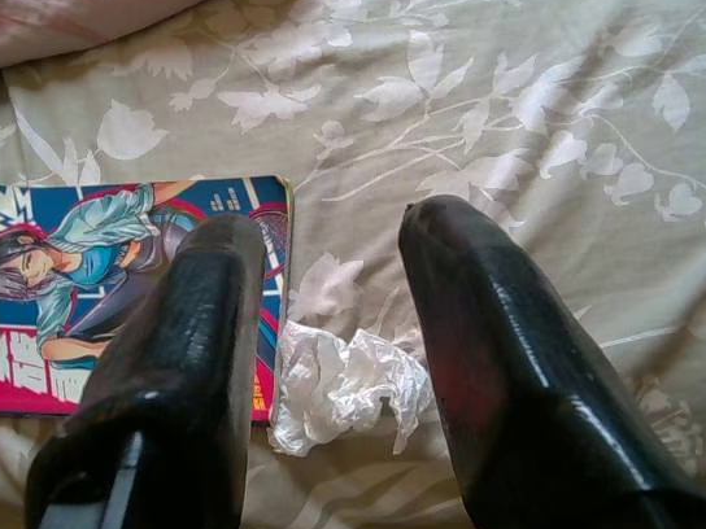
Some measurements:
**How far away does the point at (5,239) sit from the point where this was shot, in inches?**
13.4 in

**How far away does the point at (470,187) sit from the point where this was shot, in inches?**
13.2 in

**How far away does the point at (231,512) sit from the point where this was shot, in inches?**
3.0 in

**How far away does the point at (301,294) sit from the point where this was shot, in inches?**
12.4 in

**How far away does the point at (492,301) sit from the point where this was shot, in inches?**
2.7 in

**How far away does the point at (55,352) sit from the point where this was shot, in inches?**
12.2 in

